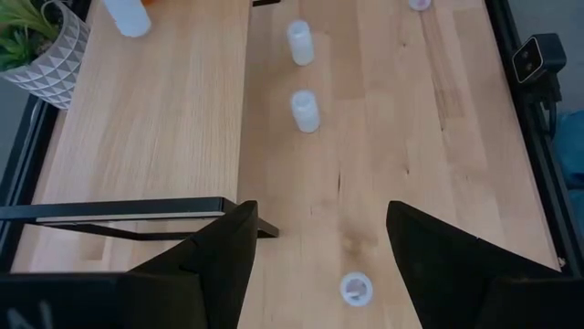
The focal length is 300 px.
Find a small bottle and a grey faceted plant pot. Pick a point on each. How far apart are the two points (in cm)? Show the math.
Small bottle: pixel (298, 28), depth ≈ 40.4 cm
Grey faceted plant pot: pixel (47, 78), depth ≈ 39.6 cm
Offset across the image ≈ 34.7 cm
Depth offset = 40.4 − 39.6 = 0.8 cm
Straight-line distance = √(offset across the image² + depth offset²) = √(34.7² + 0.8²) = 34.7 cm
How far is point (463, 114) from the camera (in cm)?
39.0
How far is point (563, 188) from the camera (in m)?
0.338
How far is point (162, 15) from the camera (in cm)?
33.2
